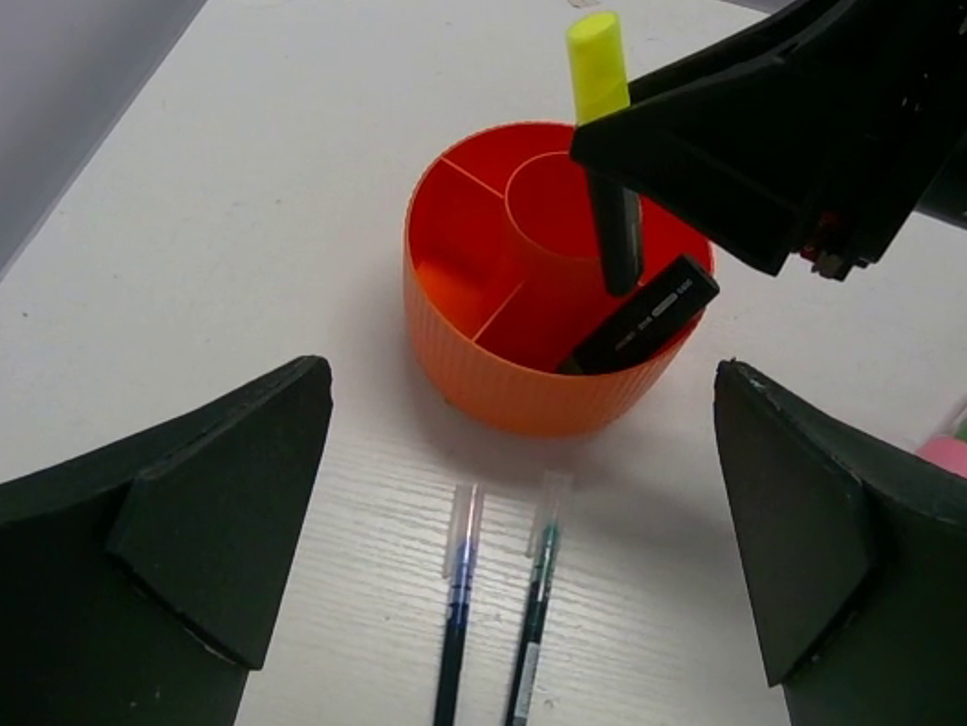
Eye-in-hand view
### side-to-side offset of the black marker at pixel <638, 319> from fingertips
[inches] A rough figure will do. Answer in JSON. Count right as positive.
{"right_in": 2}

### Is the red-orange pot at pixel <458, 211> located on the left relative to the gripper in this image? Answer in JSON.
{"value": true}

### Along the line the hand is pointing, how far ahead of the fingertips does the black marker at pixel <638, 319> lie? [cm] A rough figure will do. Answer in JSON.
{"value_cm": 11}

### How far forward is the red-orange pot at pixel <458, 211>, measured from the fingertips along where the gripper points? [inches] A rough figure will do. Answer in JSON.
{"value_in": 7}

